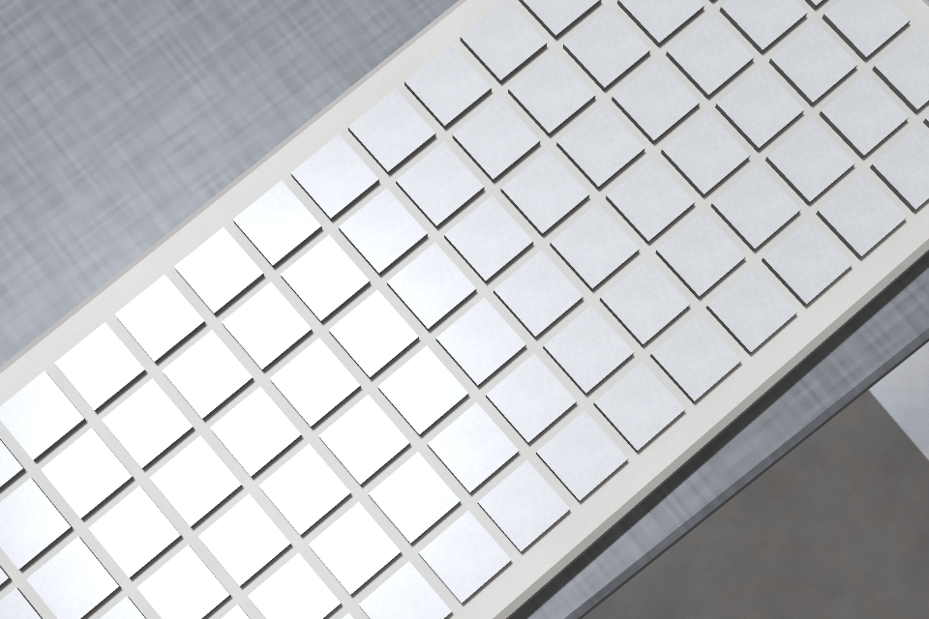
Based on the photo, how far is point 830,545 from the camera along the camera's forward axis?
1093 mm

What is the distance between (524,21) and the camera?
492mm

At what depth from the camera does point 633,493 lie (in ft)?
1.524

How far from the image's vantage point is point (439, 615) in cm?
45.4

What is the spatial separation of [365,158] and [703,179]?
87 mm

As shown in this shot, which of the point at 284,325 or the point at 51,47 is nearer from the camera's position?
the point at 284,325

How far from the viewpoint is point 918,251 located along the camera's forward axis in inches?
18.92

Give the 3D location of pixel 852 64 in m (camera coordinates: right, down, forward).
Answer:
(0.100, -0.063, 0.489)

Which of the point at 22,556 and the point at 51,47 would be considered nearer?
the point at 22,556

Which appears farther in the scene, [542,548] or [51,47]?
[51,47]

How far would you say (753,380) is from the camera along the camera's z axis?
47.2 cm

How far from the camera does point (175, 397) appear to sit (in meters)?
0.470

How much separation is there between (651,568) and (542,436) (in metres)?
0.639

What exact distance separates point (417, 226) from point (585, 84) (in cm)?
5.8

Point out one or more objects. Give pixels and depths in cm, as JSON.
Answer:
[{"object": "keyboard", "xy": [467, 312], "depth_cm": 47.3}]

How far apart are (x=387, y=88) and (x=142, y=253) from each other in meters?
0.076

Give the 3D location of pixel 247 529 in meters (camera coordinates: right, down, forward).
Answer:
(-0.053, 0.054, 0.459)

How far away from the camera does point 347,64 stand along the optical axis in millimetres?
507
